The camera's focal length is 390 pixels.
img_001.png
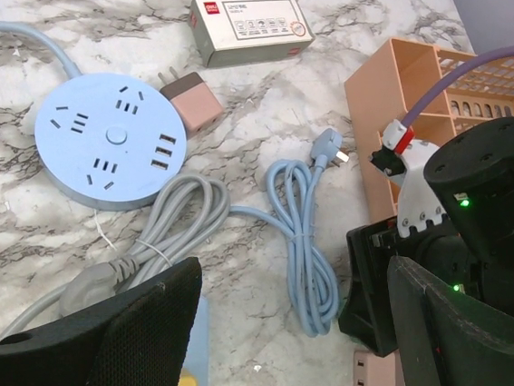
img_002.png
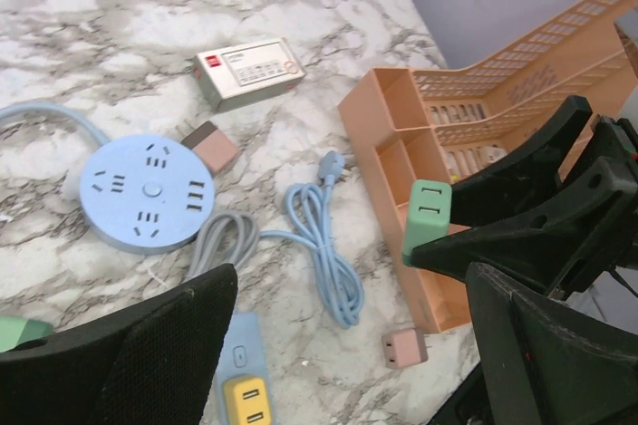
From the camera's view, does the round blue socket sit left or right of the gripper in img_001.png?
left
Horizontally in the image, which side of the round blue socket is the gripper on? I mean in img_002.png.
right
